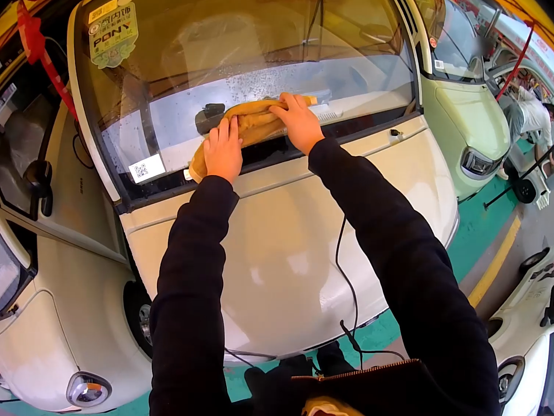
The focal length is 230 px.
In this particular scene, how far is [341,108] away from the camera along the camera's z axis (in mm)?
640

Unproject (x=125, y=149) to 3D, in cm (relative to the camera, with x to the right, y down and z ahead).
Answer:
(-55.3, -23.0, 67.8)

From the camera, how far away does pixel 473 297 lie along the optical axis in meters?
1.25

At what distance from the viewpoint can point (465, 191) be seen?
3.563 ft

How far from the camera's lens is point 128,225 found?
52.0cm

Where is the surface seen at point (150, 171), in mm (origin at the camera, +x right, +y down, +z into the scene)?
(-312, -97, 497)

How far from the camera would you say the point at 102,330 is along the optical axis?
615mm

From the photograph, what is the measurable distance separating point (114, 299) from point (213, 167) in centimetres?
82.1

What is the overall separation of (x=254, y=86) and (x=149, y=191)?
14.69 inches

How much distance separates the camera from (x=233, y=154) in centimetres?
44.0

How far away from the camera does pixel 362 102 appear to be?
66.2cm

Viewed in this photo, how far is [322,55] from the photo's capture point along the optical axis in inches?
38.49

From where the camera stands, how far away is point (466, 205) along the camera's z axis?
1.51 meters

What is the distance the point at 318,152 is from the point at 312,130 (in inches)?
2.65

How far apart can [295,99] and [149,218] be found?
17.75 inches

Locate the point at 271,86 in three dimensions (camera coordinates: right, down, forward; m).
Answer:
(-0.012, -0.297, 0.494)

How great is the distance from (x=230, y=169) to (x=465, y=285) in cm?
236.5
